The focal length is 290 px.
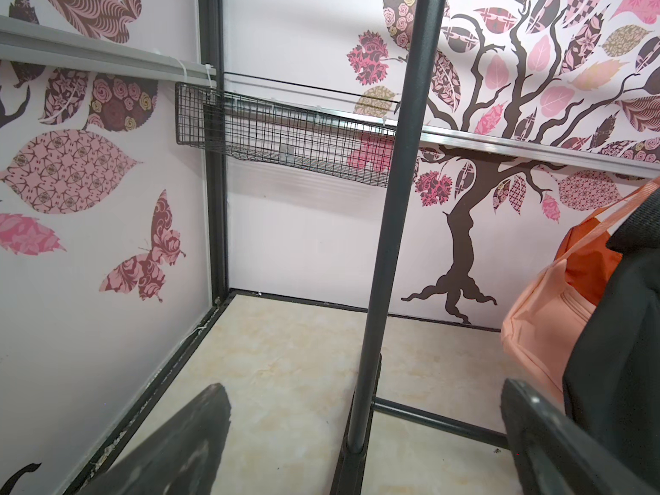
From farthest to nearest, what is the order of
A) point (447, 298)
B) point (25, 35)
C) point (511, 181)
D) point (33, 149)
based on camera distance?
point (447, 298), point (511, 181), point (33, 149), point (25, 35)

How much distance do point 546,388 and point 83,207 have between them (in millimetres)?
552

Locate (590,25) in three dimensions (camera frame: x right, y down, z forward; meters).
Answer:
(0.492, -0.392, 0.477)

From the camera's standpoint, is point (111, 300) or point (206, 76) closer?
point (111, 300)

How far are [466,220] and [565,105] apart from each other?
0.291 metres

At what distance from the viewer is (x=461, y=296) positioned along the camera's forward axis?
72.6 centimetres

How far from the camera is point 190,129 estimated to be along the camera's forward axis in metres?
0.528

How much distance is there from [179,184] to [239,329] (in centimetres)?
28.9

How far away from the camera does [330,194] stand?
657 mm

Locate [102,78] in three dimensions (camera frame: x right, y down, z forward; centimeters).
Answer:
(-27.0, -19.1, 37.3)

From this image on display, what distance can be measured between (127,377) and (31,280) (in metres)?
0.226

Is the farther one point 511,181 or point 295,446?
point 511,181

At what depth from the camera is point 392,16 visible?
0.515m

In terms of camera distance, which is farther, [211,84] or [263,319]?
[263,319]

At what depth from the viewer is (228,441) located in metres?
0.429

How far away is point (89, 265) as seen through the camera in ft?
1.324

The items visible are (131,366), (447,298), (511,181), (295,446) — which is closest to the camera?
(295,446)

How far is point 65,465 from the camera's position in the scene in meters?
0.421

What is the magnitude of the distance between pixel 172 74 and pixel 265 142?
202 millimetres

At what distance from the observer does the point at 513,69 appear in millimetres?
522

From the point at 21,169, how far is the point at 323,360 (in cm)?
47.3

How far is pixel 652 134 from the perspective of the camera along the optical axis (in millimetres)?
534

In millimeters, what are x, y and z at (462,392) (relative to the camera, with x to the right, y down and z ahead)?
(253, 257, 525)
